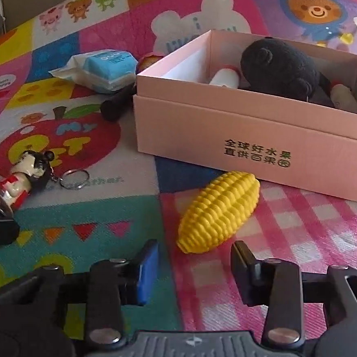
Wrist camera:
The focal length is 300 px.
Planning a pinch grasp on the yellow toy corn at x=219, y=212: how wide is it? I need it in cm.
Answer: ~3.0 centimeters.
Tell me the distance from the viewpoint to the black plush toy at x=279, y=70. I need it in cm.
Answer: ~28.2 centimeters.
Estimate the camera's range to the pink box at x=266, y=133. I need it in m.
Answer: ~0.199 meters.
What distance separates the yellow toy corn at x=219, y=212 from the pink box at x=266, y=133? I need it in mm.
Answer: ~70 millimeters.
